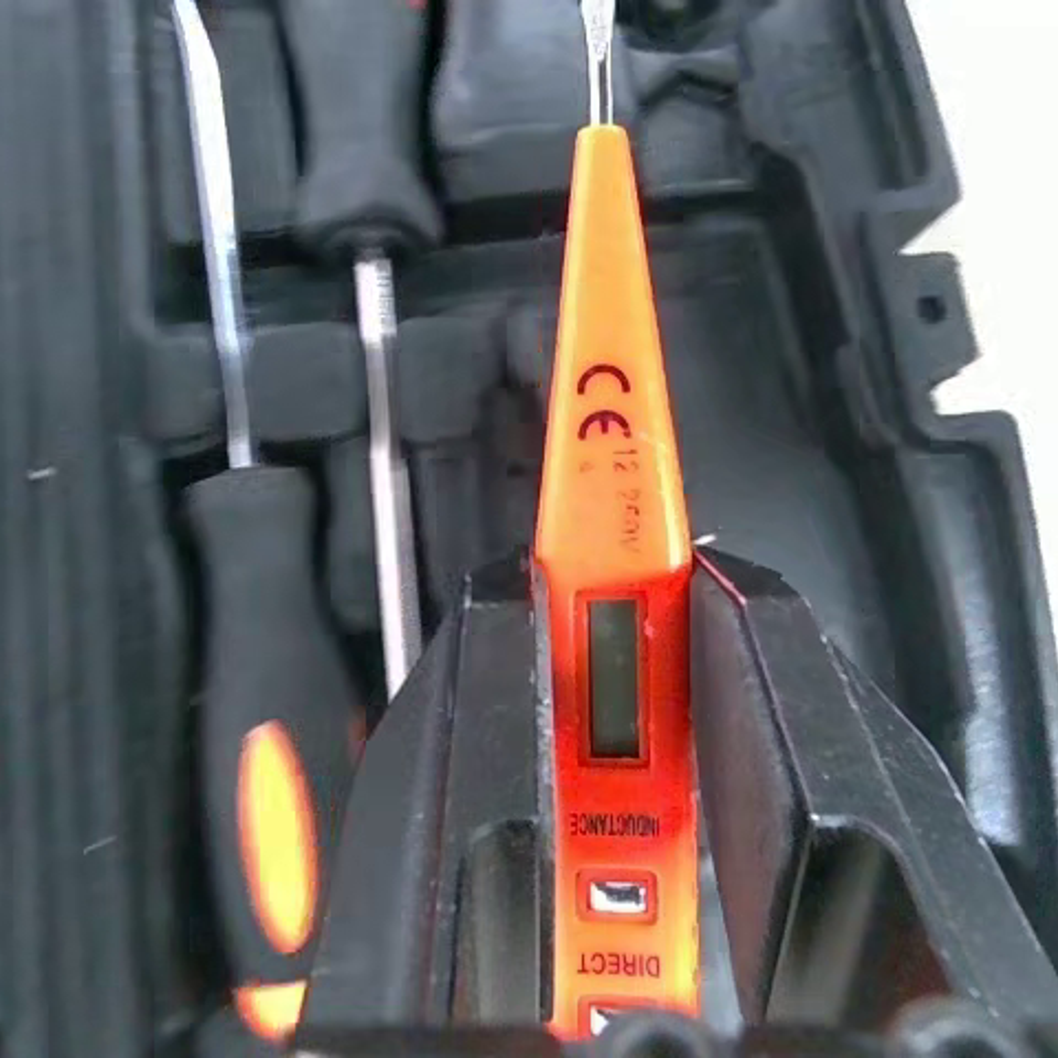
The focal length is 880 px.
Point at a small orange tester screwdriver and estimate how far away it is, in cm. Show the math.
Position in the image: (596, 419)
Opposite edges: (538, 519), (683, 517)
Size in the image = sqrt((683 - 538)**2 + (519 - 517)**2) = 145 px
True size ~ 1.5 cm
Distance from the camera = focal length * true size / size in the image = 880 * 1.5 / 145 = 9.1 cm
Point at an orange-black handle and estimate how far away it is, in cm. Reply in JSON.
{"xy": [267, 772], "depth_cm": 12.3}
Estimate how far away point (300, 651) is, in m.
0.130
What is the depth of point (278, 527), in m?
0.133
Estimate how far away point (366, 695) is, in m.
0.136
